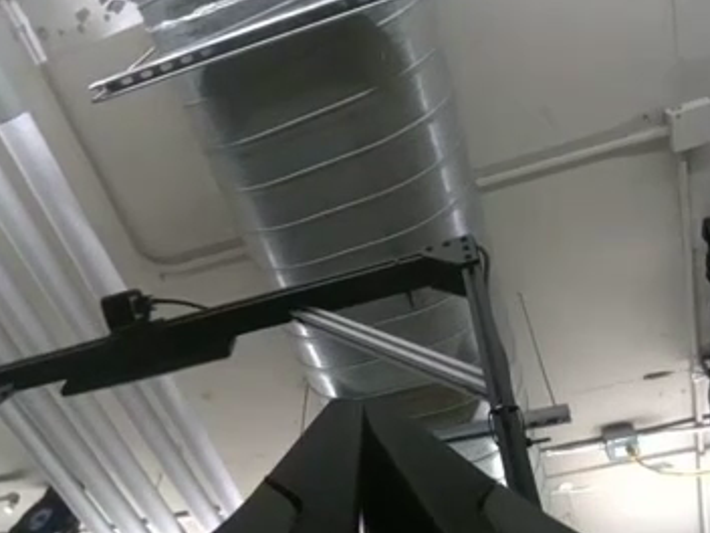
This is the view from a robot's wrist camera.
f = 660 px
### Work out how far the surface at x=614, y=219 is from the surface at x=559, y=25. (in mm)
621 mm

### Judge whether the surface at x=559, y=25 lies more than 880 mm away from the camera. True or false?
true

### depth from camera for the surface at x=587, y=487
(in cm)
260.9 cm

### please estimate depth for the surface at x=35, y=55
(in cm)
260.2 cm

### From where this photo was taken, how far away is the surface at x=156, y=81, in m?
1.831 m

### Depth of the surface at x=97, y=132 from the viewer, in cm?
268.6 cm

